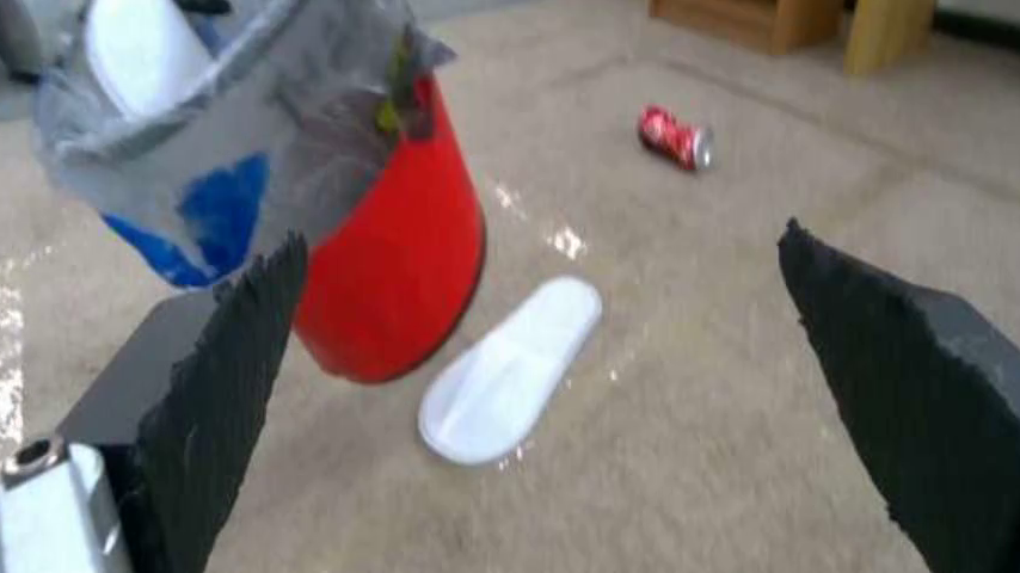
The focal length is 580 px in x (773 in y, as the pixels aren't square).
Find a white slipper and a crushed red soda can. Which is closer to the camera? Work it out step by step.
White slipper: pixel (485, 402), depth: about 59.4 cm
Crushed red soda can: pixel (688, 143), depth: about 96.2 cm
Compare the depths: 59.4 < 96.2
Answer: white slipper
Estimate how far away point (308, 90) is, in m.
0.318
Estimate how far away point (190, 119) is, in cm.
28.5
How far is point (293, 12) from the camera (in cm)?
29.3
